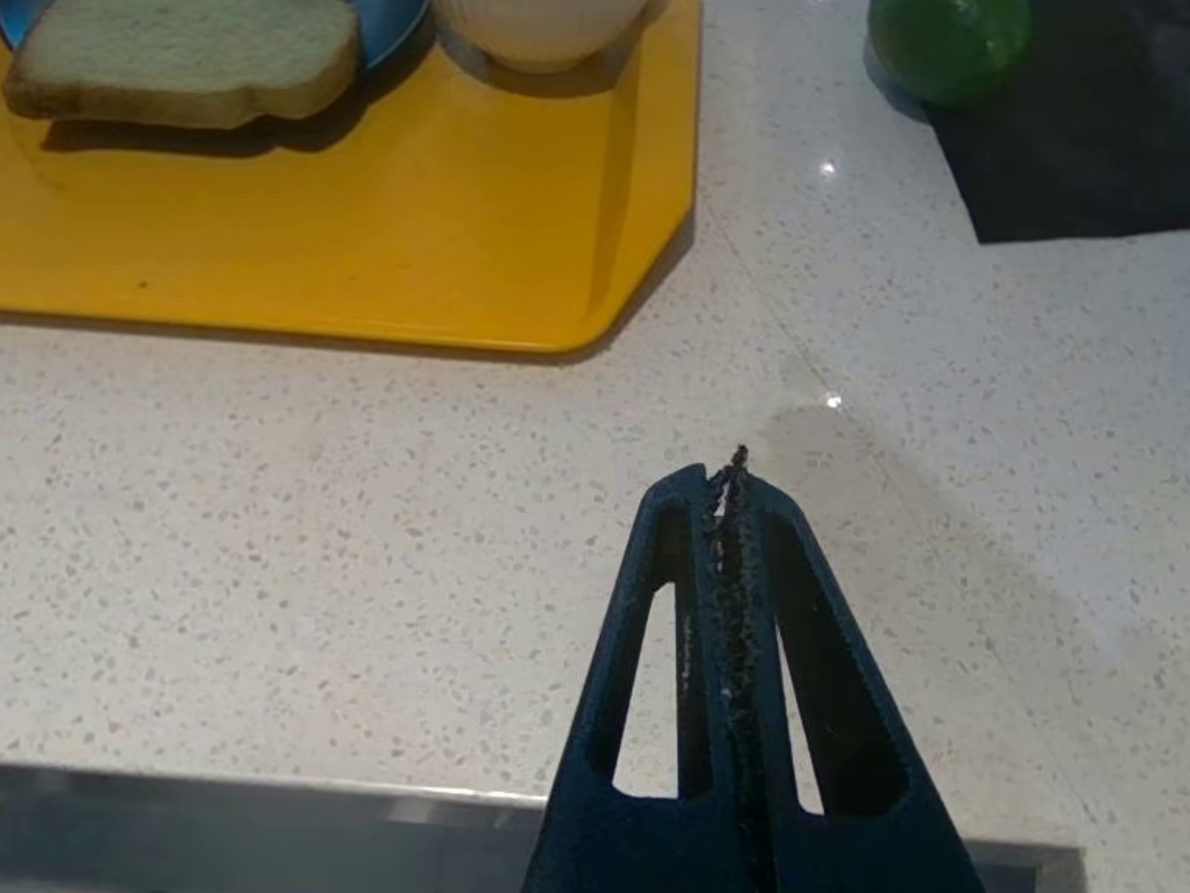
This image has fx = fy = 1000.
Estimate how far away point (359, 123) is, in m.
0.461
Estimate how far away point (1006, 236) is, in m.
0.450
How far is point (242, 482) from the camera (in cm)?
37.2
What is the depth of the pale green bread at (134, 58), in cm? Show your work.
Physical size ≈ 14.3 cm
Opposite edges: (14, 58), (357, 58)
Apparent size = 357 − 14 = 343 px
Depth = focal length × physical size / apparent size = 1000 × 14.3 / 343 = 41.7 cm
